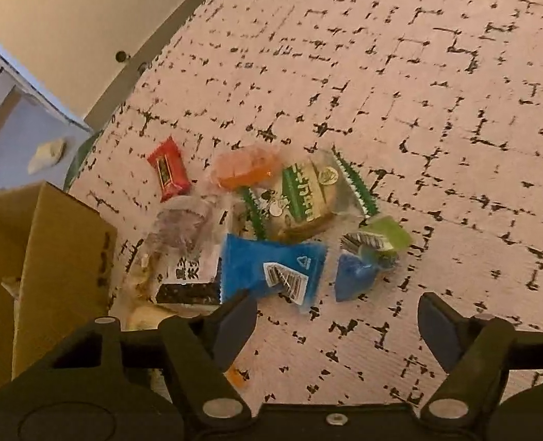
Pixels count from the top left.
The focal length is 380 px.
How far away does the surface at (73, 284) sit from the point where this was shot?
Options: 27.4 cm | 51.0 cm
27.4 cm
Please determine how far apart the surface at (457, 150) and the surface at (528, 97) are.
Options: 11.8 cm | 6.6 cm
6.6 cm
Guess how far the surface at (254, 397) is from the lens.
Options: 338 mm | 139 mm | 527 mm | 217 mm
217 mm
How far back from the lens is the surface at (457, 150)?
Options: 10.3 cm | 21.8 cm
21.8 cm
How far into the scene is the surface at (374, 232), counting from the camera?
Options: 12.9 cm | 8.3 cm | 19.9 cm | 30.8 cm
19.9 cm
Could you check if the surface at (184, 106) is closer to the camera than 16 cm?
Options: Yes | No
No
